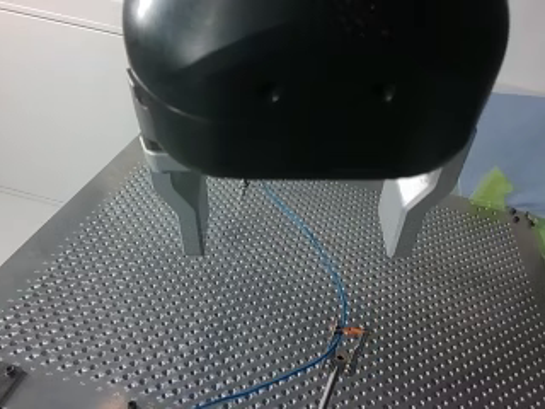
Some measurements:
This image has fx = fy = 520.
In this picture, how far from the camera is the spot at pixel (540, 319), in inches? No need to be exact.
31 in
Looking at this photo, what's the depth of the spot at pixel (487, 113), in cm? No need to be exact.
135 cm
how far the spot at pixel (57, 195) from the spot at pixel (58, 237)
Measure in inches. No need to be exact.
49 in
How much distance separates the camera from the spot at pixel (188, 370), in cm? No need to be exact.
60 cm
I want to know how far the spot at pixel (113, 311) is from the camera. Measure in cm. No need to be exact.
66 cm
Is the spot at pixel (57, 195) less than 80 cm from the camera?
no
